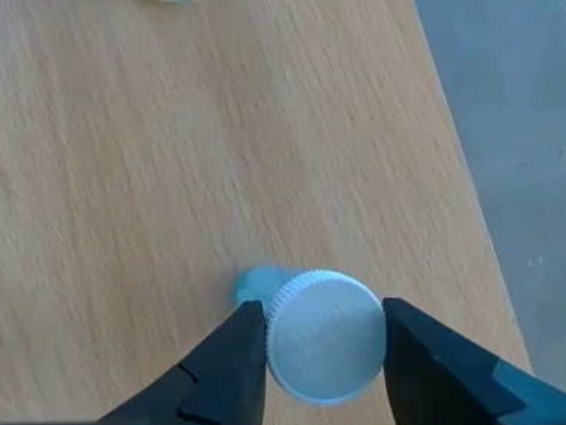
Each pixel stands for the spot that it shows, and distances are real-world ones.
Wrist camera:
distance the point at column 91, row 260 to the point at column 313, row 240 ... 7cm
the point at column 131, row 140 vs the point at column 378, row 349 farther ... the point at column 131, row 140
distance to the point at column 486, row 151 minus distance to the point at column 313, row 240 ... 111cm
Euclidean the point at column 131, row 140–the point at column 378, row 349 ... 9cm
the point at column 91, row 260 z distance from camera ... 14cm
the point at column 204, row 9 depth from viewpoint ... 15cm
